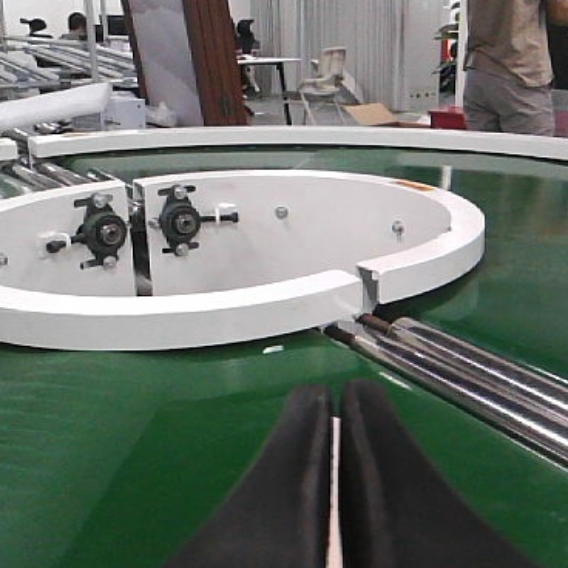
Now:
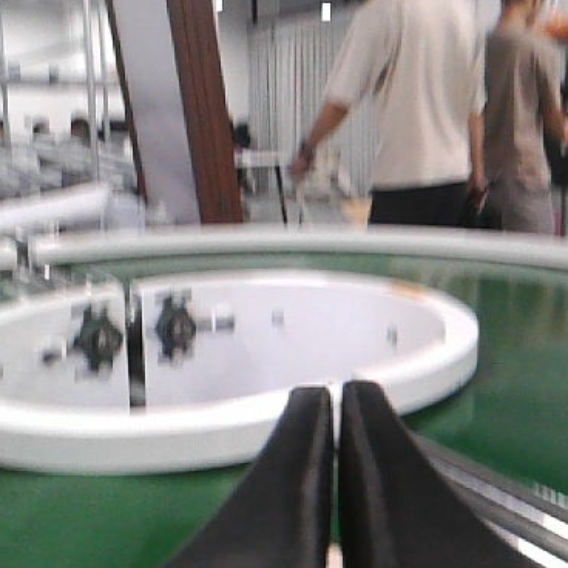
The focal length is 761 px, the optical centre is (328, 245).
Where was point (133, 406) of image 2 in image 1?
[139, 292]
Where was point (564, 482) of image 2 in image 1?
[566, 362]
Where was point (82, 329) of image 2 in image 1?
[86, 220]
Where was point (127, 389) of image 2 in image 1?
[132, 276]
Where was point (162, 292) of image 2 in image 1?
[165, 185]
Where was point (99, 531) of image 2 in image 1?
[108, 404]
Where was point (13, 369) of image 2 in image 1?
[17, 257]
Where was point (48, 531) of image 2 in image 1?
[58, 404]
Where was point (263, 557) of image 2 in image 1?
on the gripper
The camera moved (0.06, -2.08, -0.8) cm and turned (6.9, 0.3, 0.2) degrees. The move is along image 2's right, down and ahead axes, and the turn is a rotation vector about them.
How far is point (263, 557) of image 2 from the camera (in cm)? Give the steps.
Same point in image 1: it moves with the camera, so can't triangulate
Estimated depth: about 7.1 cm
